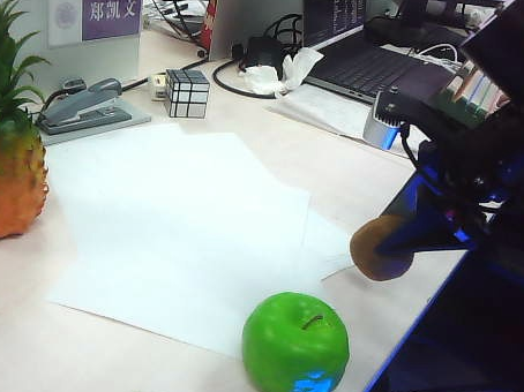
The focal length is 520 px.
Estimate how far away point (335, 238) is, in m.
0.60
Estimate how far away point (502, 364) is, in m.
1.32
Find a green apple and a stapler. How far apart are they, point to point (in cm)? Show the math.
Green apple: pixel (294, 334), depth ≈ 37.0 cm
Stapler: pixel (61, 118), depth ≈ 71.2 cm
Difference across the image ≈ 32.6 cm
Depth difference = 71.2 - 37.0 = 34.2 cm
Straight-line distance = sqrt(difference across the image^2 + depth difference^2) = sqrt(32.6^2 + 34.2^2) = 47.2 cm
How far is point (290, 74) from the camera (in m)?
0.98
